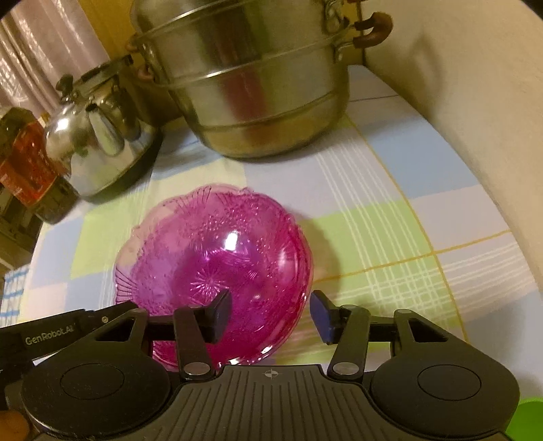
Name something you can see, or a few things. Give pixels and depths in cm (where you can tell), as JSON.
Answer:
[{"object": "oil bottle", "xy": [27, 170]}, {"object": "steel kettle", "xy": [98, 136], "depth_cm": 29.3}, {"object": "tall steel steamer pot", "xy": [258, 85], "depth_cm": 24.4}, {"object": "pink patterned glass bowl", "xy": [210, 244]}]

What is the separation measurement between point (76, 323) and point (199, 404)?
126mm

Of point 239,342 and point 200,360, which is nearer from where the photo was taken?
point 200,360

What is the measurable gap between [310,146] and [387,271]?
20.5 cm

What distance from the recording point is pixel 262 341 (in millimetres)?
184

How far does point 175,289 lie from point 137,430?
0.765ft

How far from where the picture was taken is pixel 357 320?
0.273ft

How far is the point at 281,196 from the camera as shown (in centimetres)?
30.8

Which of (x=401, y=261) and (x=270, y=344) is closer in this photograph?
(x=270, y=344)

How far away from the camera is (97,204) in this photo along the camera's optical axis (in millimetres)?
422

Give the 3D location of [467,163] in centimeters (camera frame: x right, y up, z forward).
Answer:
(27.4, 9.9, 26.5)

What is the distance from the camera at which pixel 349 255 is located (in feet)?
0.808

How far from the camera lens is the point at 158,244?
0.860 feet

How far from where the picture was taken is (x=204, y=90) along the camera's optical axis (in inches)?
10.11

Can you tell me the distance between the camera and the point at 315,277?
0.801 feet

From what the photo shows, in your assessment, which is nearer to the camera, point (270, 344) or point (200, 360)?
point (200, 360)

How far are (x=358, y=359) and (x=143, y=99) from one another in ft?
1.764

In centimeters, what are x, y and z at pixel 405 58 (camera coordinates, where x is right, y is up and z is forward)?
(22.9, 30.0, 31.0)
